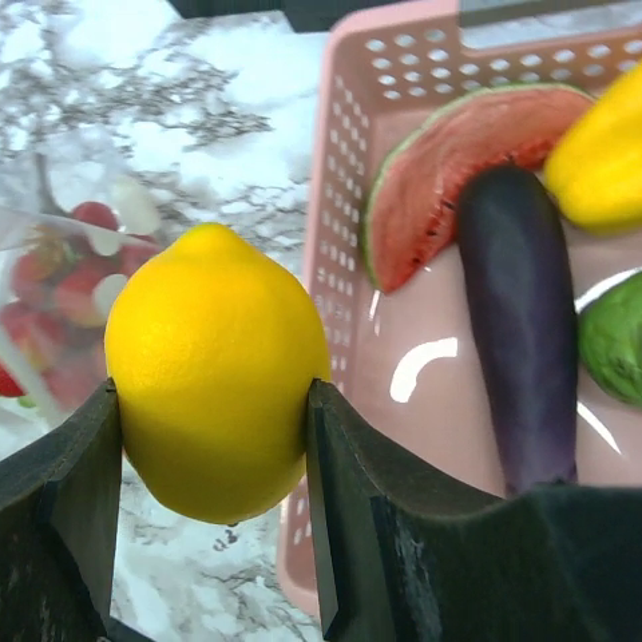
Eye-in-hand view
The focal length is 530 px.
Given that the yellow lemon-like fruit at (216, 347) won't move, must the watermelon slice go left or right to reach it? left
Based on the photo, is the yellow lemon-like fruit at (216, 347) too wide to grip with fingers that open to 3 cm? yes
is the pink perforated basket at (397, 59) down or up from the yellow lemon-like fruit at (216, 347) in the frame up
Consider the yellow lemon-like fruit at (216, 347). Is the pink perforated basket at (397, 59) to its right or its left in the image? right
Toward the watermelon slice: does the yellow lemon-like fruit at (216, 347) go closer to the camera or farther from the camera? farther
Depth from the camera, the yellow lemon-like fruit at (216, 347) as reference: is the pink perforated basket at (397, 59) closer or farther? farther
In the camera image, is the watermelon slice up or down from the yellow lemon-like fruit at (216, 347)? up
